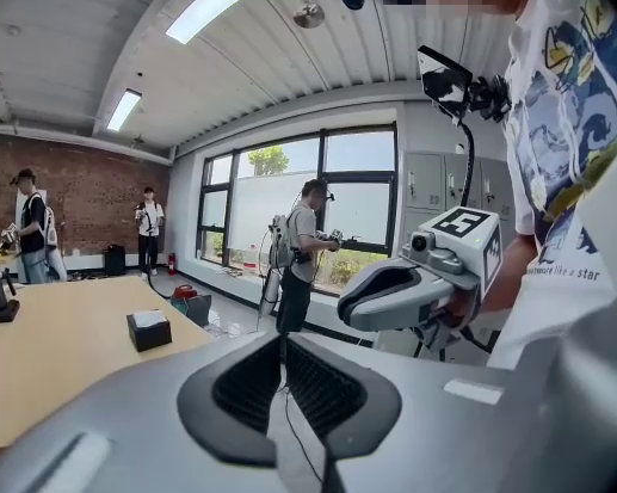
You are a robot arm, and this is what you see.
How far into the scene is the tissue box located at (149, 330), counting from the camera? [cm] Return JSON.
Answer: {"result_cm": 37.5}
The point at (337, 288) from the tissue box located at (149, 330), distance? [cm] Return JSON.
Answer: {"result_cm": 210.9}
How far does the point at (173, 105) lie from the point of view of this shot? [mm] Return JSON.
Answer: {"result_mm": 1809}
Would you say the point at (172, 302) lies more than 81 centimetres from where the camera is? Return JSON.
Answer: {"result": true}
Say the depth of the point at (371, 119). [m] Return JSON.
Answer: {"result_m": 1.961}
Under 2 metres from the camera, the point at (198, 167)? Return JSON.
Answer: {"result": false}
